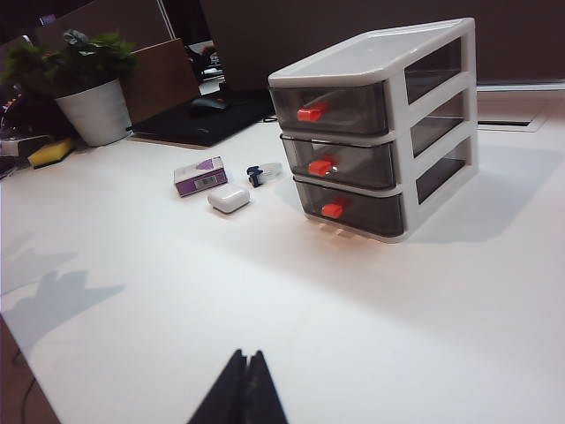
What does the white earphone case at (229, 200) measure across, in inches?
About 1.9in.

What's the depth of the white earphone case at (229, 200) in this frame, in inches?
It's about 19.7in away.

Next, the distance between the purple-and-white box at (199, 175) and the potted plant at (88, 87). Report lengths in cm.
About 57.2cm apart.

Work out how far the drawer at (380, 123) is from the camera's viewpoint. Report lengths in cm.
Estimated at 31.4cm.

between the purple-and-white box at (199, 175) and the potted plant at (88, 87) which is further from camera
The potted plant, by depth.

